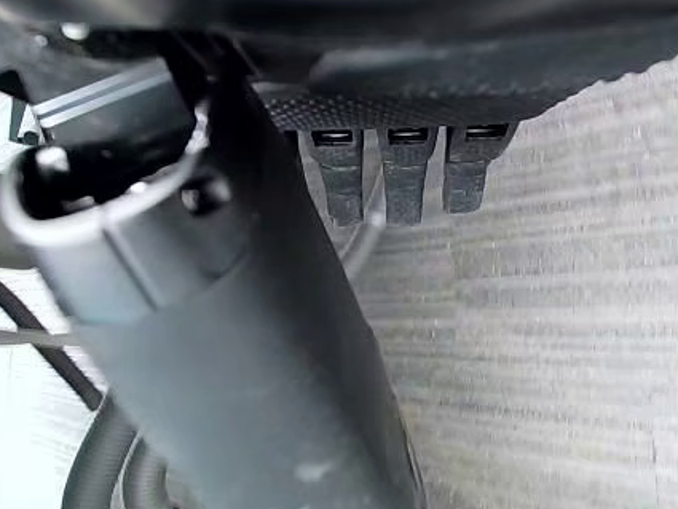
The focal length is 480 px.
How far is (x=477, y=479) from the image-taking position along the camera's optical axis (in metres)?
0.658

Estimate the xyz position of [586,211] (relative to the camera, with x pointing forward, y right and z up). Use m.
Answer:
(0.614, 0.322, 0.057)

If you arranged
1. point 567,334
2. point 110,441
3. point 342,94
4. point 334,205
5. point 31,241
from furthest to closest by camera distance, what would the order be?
1. point 567,334
2. point 110,441
3. point 334,205
4. point 342,94
5. point 31,241

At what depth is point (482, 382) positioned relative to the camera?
67.4cm

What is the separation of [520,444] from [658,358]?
205 millimetres

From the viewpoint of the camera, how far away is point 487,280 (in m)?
0.689

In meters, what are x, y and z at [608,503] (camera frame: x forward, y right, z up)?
(0.555, 0.320, -0.296)

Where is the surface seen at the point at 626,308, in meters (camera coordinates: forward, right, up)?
(0.569, 0.349, -0.066)

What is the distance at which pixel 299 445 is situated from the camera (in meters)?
0.071

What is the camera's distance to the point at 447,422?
0.698 m

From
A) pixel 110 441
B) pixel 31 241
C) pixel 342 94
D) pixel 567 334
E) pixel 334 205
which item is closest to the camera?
pixel 31 241

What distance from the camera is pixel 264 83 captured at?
0.071 m

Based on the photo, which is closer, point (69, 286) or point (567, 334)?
point (69, 286)

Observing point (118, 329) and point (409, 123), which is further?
point (409, 123)

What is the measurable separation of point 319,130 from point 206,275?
5.5 centimetres

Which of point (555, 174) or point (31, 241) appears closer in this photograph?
point (31, 241)

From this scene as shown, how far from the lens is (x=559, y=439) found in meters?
0.599

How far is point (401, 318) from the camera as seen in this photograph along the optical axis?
774 millimetres

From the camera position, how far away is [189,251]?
0.176 feet

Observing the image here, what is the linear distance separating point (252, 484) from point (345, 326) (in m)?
0.027

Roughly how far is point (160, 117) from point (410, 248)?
0.738 m

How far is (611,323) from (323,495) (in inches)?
23.90

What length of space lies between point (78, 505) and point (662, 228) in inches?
27.73
